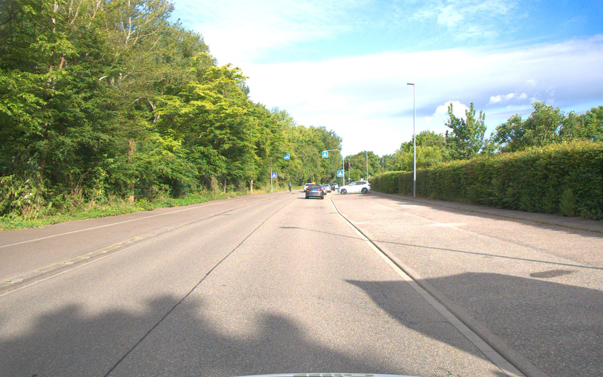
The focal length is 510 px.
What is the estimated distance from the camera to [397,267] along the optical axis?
9.59 m

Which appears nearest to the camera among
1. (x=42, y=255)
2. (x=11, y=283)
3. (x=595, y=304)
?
(x=595, y=304)

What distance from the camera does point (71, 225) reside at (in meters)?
19.5

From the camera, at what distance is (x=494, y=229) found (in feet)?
47.8

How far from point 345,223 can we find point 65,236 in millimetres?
9704

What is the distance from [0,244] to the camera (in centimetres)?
1340

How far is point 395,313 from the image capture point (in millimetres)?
6327

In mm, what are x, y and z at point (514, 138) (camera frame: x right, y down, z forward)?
(10155, -2172, 24734)

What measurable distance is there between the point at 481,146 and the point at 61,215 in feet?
92.6

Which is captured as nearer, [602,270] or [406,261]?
[602,270]

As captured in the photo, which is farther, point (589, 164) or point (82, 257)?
point (589, 164)

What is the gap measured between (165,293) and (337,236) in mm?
8043

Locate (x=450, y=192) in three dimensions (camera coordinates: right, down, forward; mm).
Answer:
(8871, 417, 31161)

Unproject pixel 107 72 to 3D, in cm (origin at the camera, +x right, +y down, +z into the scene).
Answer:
(-833, -453, 2124)

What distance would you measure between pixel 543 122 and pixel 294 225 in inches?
493

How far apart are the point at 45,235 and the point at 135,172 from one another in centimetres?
1254

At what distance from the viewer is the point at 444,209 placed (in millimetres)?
24159

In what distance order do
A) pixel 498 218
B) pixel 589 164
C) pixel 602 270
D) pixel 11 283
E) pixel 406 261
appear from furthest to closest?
pixel 498 218, pixel 589 164, pixel 406 261, pixel 11 283, pixel 602 270

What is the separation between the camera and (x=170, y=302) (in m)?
6.91

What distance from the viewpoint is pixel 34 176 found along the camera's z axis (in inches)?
750

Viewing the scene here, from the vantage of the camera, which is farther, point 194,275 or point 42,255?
point 42,255

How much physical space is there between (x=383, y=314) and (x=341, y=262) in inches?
154

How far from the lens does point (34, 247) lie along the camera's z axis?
13.1m
